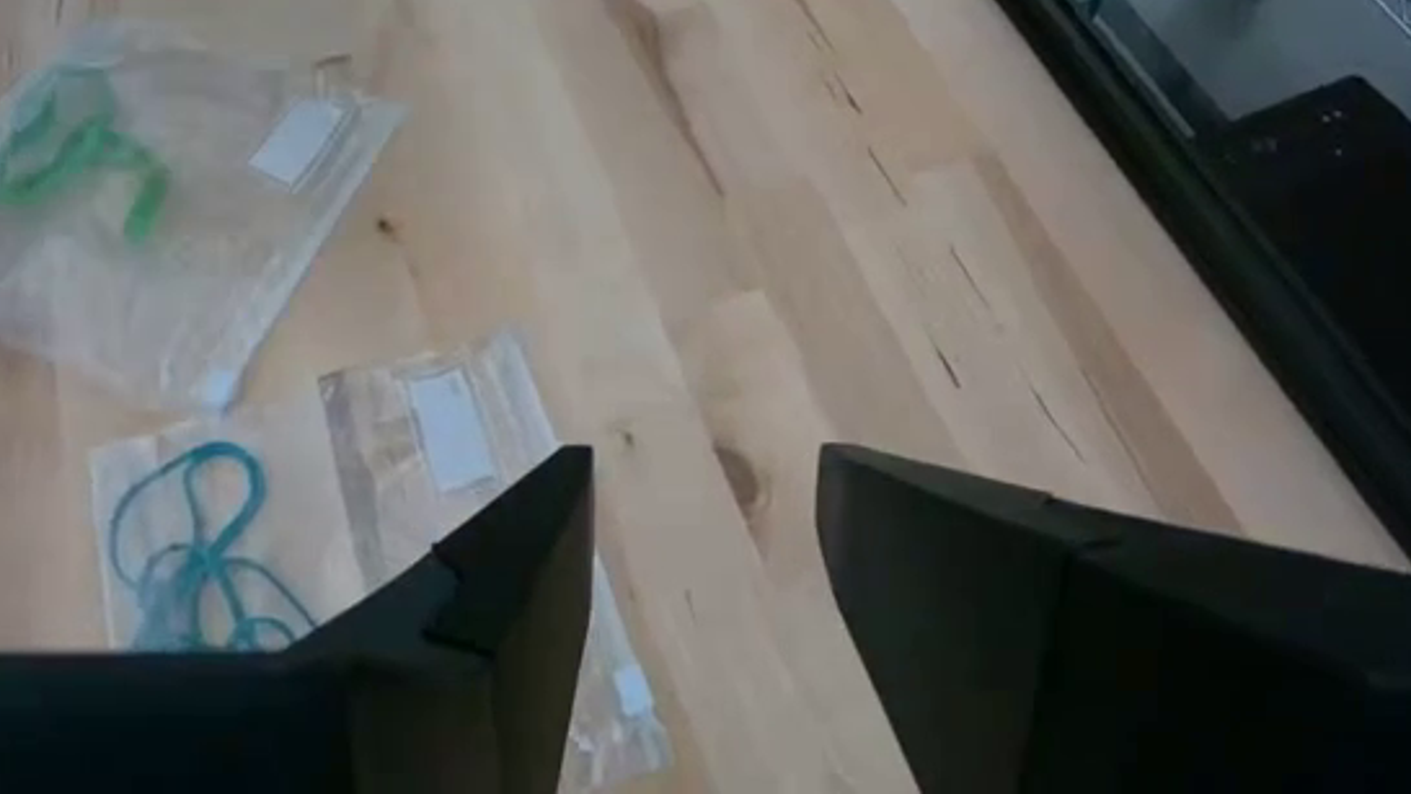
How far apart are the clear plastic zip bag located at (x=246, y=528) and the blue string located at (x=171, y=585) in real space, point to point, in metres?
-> 0.028 metres
